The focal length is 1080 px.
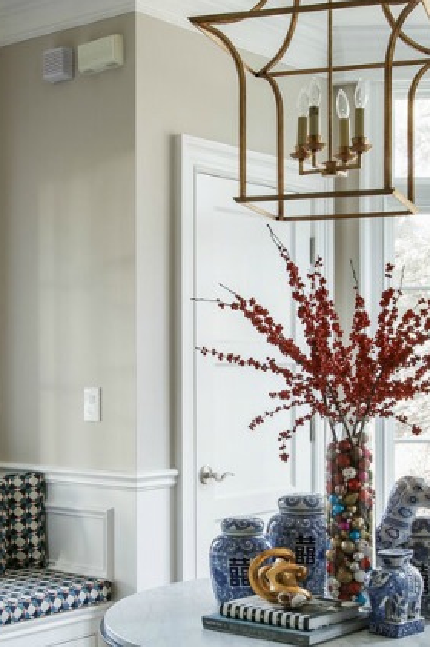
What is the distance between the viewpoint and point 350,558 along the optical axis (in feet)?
7.45

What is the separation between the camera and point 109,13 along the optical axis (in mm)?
4036

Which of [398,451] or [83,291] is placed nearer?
[83,291]

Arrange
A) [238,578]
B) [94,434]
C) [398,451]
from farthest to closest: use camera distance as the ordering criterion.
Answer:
[398,451] > [94,434] > [238,578]

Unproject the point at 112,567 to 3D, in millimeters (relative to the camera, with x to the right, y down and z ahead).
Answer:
(-374, 894, 3914)

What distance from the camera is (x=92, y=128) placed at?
4.08 meters

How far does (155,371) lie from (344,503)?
1.77 meters

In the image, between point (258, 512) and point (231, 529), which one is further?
point (258, 512)

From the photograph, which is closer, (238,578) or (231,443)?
(238,578)

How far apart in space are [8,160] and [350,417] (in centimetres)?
251

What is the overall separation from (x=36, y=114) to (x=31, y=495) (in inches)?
58.1

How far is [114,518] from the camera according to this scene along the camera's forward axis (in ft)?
12.8

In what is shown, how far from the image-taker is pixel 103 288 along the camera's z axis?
13.2 feet

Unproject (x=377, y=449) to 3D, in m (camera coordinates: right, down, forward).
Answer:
(0.74, 0.57, 4.90)

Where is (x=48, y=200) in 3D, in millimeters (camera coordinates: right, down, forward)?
(-643, -470, 4238)

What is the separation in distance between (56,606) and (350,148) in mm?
1997

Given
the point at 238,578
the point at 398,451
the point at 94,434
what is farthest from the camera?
the point at 398,451

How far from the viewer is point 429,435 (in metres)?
4.85

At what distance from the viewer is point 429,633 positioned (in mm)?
2140

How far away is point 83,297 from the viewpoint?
409 centimetres

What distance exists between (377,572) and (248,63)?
2.92 meters

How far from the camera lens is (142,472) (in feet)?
12.7

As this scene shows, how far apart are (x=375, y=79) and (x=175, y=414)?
1913 millimetres
